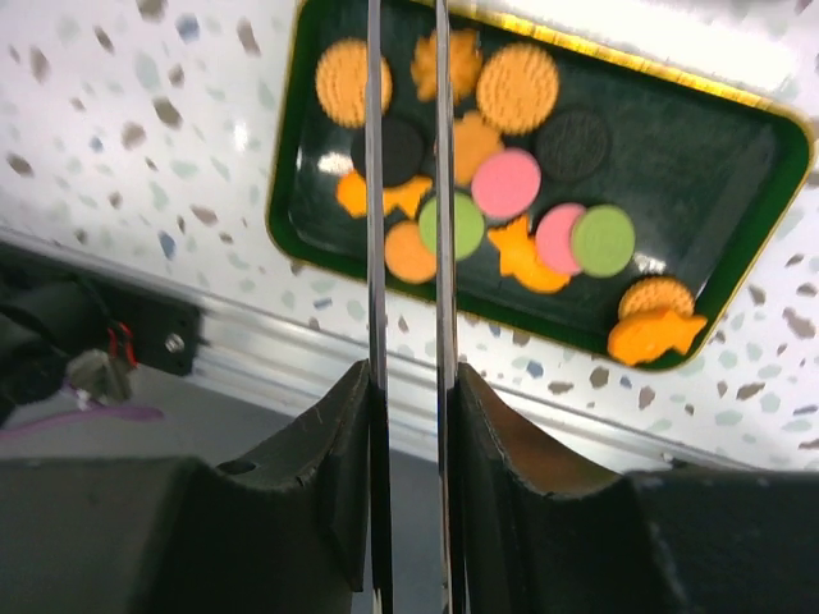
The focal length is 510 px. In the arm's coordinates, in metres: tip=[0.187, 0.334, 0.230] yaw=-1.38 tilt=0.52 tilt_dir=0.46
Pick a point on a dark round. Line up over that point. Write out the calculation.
Dark round: at (572, 143)
Spot straight below the gripper: (463, 229)
Error right in the picture ≈ 0.065 m
Error up in the picture ≈ 0.056 m
Picture right, in the arm's axes = (cos(yaw), sin(yaw)) = (cos(-1.38), sin(-1.38)) = (0.190, -0.982)
Picture up, in the arm's axes = (-sin(yaw), cos(yaw)) = (0.982, 0.190)
Move = error right * picture right + error up * picture up = 0.065 * (0.190, -0.982) + 0.056 * (0.982, 0.190) = (0.067, -0.053) m
New position = tip + move = (0.187, 0.334) + (0.067, -0.053) = (0.254, 0.281) m
Distance to move = sqrt(0.067^2 + (-0.053)^2) = 0.085 m
Lined up before moving (within 0.02 m)? 0.085 >= 0.02, so no
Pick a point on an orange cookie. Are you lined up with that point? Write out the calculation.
Orange cookie: at (518, 82)
Spot straight below the gripper: (463, 229)
Error right in the picture ≈ 0.031 m
Error up in the picture ≈ 0.090 m
Picture right, in the arm's axes = (cos(yaw), sin(yaw)) = (cos(-1.38), sin(-1.38)) = (0.190, -0.982)
Picture up, in the arm's axes = (-sin(yaw), cos(yaw)) = (0.982, 0.190)
Move = error right * picture right + error up * picture up = 0.031 * (0.190, -0.982) + 0.090 * (0.982, 0.190) = (0.094, -0.013) m
New position = tip + move = (0.187, 0.334) + (0.094, -0.013) = (0.281, 0.321) m
Distance to move = sqrt(0.094^2 + (-0.013)^2) = 0.095 m
Lined up (within 0.02 m)? 0.095 >= 0.02, so no
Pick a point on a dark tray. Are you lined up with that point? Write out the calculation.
Dark tray: at (704, 166)
Spot straight below the gripper: (463, 229)
Error right in the picture ≈ 0.149 m
Error up in the picture ≈ 0.043 m
Picture right, in the arm's axes = (cos(yaw), sin(yaw)) = (cos(-1.38), sin(-1.38)) = (0.190, -0.982)
Picture up, in the arm's axes = (-sin(yaw), cos(yaw)) = (0.982, 0.190)
Move = error right * picture right + error up * picture up = 0.149 * (0.190, -0.982) + 0.043 * (0.982, 0.190) = (0.071, -0.138) m
New position = tip + move = (0.187, 0.334) + (0.071, -0.138) = (0.258, 0.196) m
Distance to move = sqrt(0.071^2 + (-0.138)^2) = 0.155 m
Lined up (within 0.02 m)? 0.155 >= 0.02, so no
